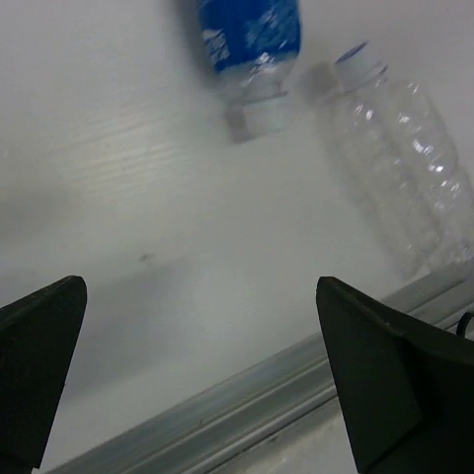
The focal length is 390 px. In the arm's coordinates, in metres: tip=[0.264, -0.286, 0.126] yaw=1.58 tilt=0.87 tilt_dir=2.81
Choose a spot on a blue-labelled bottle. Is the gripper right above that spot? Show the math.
Blue-labelled bottle: pixel (250, 35)
Going straight down, the gripper lands at: (140, 252)
Offset right in the picture: about 0.056 m
Offset up in the picture: about 0.129 m
Picture right, in the arm's axes = (cos(yaw), sin(yaw)) = (cos(1.58), sin(1.58)) = (-0.009, 1.000)
Picture up, in the arm's axes = (-sin(yaw), cos(yaw)) = (-1.000, -0.009)
Move = offset right * picture right + offset up * picture up = 0.056 * (-0.009, 1.000) + 0.129 * (-1.000, -0.009) = (-0.130, 0.055) m
New position = tip + move = (0.264, -0.286) + (-0.130, 0.055) = (0.134, -0.231) m
Distance to move = sqrt((-0.130)^2 + 0.055^2) = 0.141 m
Lined up (within 0.02 m)? 0.141 >= 0.02, so no
